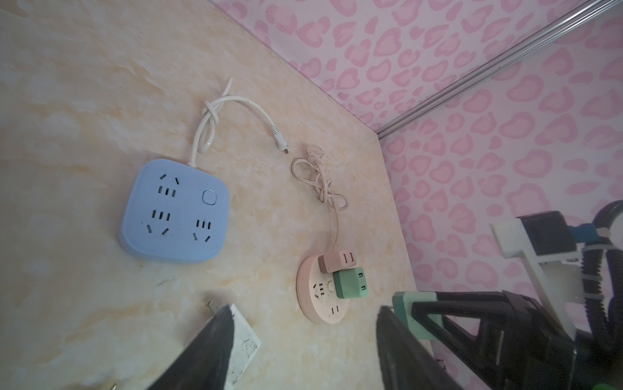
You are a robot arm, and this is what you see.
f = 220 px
> how far do I still have to push forward to be even with the white plug at [242, 340]
Use cm.
7.9
> How much should the claw move across and up or down to aim at the white plug at [242, 340] in cm? Positive means right and up.
[-6.5, -14.6]
